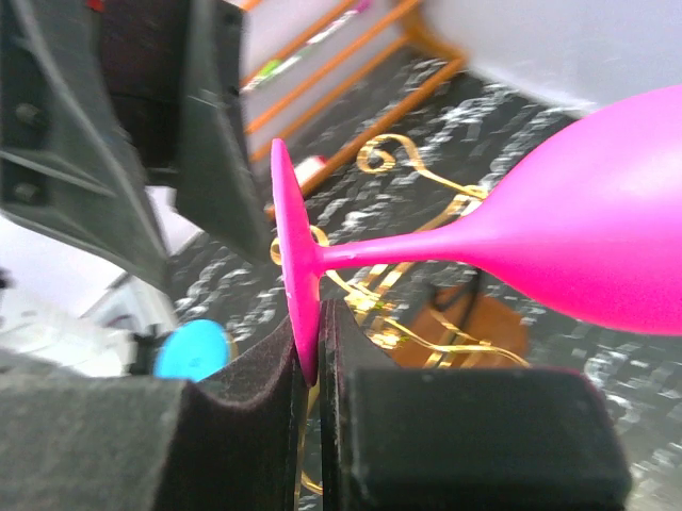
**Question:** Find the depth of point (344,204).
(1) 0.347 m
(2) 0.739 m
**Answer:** (2) 0.739 m

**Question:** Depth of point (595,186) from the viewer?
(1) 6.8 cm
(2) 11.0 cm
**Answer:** (2) 11.0 cm

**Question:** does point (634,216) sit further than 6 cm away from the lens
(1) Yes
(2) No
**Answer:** (1) Yes

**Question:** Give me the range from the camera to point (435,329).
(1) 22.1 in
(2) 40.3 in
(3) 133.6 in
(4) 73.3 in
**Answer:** (1) 22.1 in

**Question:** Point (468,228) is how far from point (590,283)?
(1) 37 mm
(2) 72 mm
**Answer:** (1) 37 mm

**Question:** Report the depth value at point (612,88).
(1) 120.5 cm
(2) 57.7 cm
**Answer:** (2) 57.7 cm

